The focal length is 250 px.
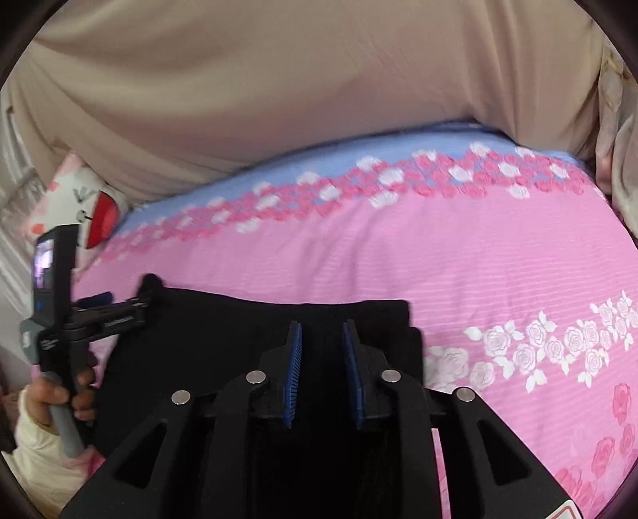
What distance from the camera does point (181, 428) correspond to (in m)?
0.051

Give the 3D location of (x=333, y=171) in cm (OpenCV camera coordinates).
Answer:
(2.1, -15.5, 37.6)

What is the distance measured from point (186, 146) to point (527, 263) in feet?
1.840

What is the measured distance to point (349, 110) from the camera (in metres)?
0.321

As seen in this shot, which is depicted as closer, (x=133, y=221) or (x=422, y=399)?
(x=422, y=399)

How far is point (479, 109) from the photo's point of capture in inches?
11.06

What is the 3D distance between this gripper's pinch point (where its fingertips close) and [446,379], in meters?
0.094

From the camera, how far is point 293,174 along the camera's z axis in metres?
0.412

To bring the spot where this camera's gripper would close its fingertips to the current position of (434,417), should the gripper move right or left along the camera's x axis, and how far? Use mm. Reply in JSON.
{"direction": "right", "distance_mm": 36}

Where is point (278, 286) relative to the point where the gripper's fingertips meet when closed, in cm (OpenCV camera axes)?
(-4.4, -1.8, 11.7)

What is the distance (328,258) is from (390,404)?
192mm

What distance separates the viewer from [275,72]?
0.841 feet

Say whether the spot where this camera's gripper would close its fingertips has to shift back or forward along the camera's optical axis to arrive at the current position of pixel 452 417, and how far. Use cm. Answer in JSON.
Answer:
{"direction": "back", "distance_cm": 6.9}

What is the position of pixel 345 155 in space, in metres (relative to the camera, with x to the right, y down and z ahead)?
(0.043, -0.195, 0.394)

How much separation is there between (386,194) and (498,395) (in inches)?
10.15

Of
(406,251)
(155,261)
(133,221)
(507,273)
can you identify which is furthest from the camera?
(133,221)

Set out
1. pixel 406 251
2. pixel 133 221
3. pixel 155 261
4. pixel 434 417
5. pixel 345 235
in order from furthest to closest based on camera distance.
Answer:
pixel 133 221 → pixel 155 261 → pixel 345 235 → pixel 406 251 → pixel 434 417

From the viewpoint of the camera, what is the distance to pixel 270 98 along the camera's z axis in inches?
11.53

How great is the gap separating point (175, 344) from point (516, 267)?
32.3 centimetres

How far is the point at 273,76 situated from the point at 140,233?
491 millimetres

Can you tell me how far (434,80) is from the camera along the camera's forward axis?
9.92 inches

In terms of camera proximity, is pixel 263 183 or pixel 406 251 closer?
pixel 406 251

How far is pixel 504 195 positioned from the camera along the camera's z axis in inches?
9.35

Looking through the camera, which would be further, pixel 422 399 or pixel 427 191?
pixel 427 191

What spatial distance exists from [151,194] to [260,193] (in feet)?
1.367

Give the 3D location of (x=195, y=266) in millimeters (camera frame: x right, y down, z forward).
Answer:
(-177, -2, 318)

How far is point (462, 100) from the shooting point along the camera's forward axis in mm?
275
